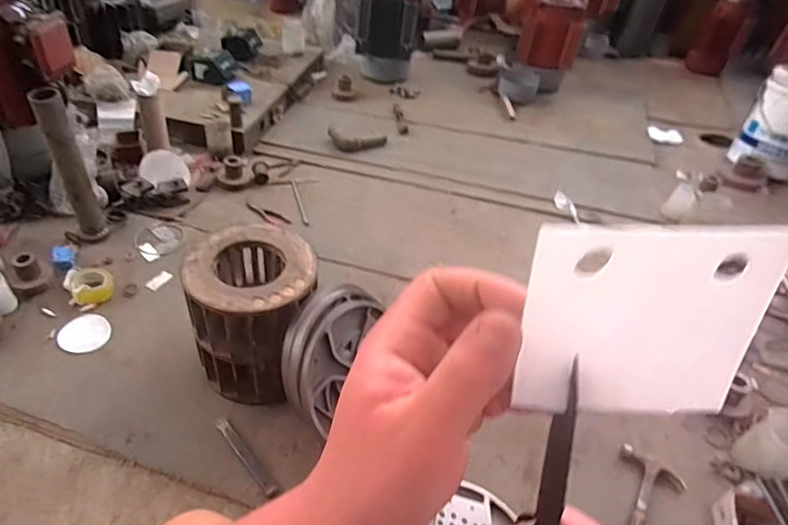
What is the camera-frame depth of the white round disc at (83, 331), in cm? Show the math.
Opposite edges: (56, 334), (111, 334)
Real size across the view: about 14.9 cm
Apparent size = 111 - 56 = 55 px
Focal length: about 530 px
Depth = focal length * real size / apparent size = 530 * 14.9 / 55 = 143.6 cm
